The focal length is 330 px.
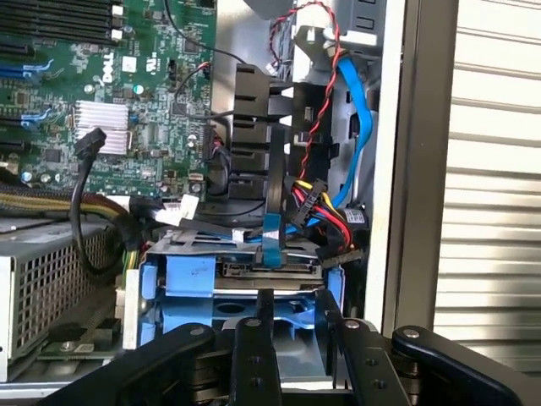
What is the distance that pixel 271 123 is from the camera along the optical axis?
251mm

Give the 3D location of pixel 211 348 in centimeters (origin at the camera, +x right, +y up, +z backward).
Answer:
(-1.7, -4.2, -9.8)

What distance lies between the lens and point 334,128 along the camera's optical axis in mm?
251

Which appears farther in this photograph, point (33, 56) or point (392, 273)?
point (33, 56)

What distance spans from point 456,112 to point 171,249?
1.176ft

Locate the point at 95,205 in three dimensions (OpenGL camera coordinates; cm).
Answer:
(-12.4, 0.1, -23.4)

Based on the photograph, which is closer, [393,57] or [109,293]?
[393,57]

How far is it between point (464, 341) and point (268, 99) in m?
0.37

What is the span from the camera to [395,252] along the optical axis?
0.612 ft

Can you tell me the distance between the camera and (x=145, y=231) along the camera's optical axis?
0.853 feet

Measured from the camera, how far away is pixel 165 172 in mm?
314

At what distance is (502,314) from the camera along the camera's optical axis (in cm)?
40.9

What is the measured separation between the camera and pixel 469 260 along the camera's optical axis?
0.40 m

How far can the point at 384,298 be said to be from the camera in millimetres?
188

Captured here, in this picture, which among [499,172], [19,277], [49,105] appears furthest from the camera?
[499,172]

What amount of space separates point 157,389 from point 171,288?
100 millimetres

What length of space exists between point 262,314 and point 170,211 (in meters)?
0.16

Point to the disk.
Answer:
[253, 269]

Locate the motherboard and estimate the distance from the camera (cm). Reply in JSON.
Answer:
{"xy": [151, 102], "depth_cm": 30.9}
